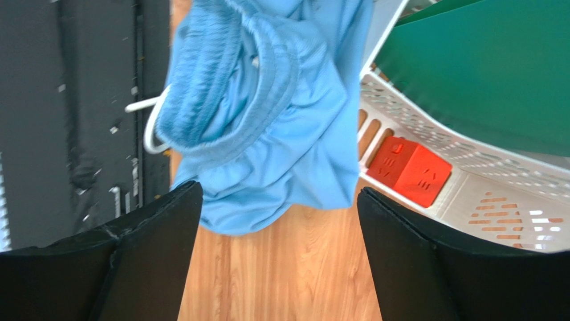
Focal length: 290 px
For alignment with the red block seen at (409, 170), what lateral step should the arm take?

right 14.0 cm

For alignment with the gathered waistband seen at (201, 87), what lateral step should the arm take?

left 6.5 cm

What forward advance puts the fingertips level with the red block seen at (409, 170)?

roughly 10.8 cm

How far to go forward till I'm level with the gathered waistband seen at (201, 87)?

roughly 11.3 cm

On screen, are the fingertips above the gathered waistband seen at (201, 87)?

no

